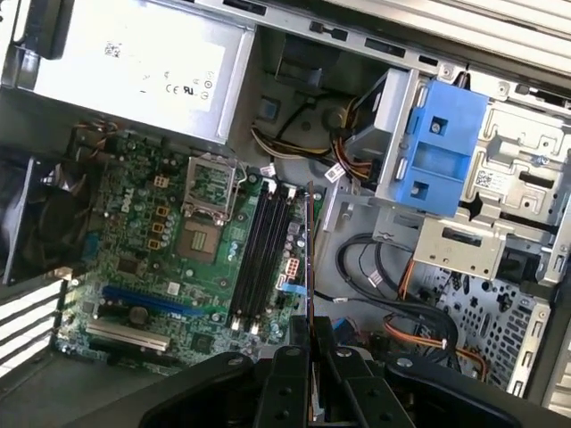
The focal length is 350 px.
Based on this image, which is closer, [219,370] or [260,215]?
[219,370]

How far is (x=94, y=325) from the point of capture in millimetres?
369

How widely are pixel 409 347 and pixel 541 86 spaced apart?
28.0 centimetres

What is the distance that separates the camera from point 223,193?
36.5cm

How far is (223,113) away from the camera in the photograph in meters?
0.232

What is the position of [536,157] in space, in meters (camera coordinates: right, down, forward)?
(0.172, -0.042, 0.239)

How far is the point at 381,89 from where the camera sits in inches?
9.48

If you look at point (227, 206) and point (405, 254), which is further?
point (405, 254)

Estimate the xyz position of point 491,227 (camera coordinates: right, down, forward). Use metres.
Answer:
(0.142, 0.007, 0.243)

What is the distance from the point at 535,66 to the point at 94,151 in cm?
36.0

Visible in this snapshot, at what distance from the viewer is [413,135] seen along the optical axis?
23.2 cm

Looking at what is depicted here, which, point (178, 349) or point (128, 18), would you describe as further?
point (178, 349)

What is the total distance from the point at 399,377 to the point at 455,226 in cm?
16.9

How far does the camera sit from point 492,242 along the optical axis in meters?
0.243

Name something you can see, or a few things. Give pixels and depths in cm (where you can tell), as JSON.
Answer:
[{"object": "blue drive cage", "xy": [436, 148], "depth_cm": 23.2}, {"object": "ram", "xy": [309, 253]}]

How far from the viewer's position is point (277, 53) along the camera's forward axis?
0.874ft

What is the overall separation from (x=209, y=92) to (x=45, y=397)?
12.39 inches

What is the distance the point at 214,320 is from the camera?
1.265 ft
